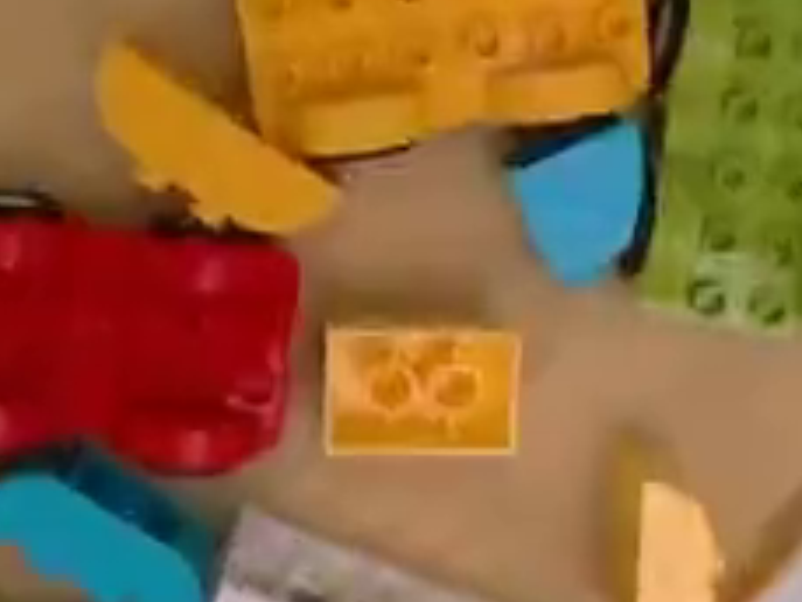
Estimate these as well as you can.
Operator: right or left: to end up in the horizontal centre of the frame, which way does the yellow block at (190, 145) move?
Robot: Right.
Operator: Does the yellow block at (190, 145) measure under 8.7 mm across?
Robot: No.
